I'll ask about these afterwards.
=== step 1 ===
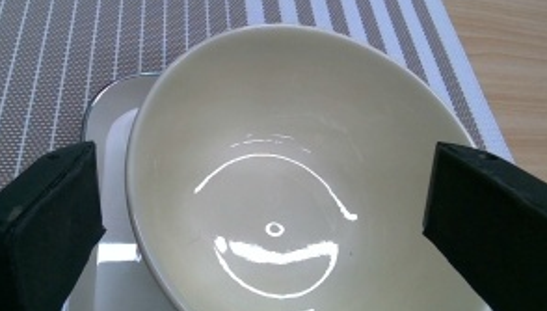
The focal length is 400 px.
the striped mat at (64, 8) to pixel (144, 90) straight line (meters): 0.078
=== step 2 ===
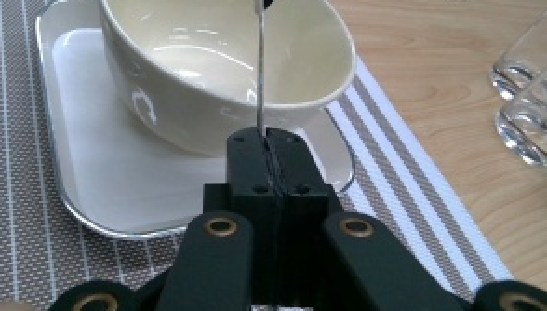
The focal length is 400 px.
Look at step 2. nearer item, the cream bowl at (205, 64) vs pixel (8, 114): pixel (8, 114)
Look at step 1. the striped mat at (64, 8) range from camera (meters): 0.211
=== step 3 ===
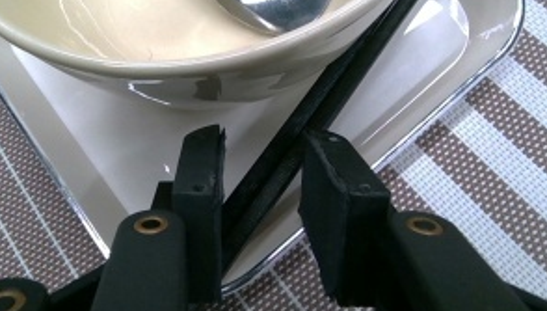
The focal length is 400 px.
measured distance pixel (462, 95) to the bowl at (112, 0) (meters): 0.121
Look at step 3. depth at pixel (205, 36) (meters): 0.134
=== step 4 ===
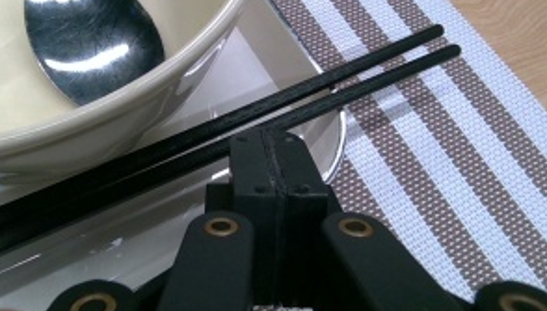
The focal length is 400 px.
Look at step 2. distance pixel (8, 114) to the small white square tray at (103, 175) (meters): 0.056
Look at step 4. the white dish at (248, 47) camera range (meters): 0.147
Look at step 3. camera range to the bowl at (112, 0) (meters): 0.134
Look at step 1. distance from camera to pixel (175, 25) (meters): 0.227
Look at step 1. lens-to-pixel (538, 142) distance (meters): 0.265
